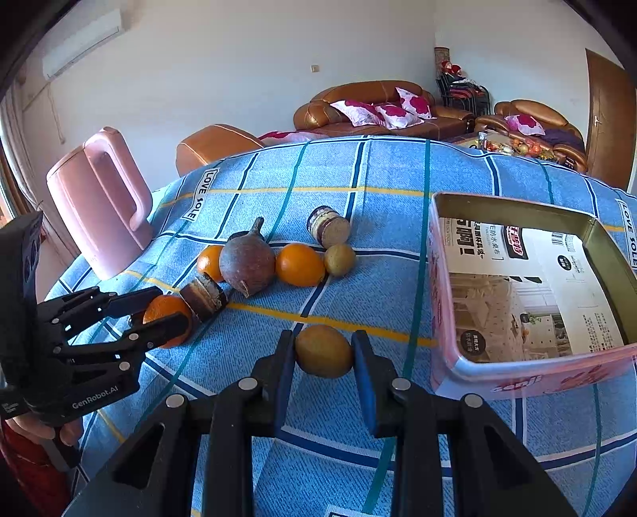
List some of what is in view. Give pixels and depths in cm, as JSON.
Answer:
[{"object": "open pink tin", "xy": [446, 302], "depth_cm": 11.1}]

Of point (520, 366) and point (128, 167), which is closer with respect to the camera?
point (520, 366)

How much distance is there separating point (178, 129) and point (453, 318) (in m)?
2.30

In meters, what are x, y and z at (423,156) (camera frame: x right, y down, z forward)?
(0.113, -0.130, 0.232)

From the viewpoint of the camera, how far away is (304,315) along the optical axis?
0.572 ft

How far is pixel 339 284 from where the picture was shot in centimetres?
19.1

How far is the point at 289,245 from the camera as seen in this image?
0.627 feet

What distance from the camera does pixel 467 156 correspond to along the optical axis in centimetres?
21.7

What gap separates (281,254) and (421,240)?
126mm

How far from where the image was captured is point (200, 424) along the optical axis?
61 millimetres

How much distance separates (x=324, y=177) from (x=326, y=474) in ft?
0.90

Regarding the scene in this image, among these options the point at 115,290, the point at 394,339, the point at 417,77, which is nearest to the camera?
the point at 394,339

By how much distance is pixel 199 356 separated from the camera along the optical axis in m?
0.16

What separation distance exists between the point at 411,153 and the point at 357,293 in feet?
0.58

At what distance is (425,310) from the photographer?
6.33 inches

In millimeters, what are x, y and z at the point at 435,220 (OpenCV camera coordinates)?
(79, -37, 154)

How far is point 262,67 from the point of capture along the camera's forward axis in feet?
5.30

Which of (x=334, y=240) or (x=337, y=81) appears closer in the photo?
(x=334, y=240)
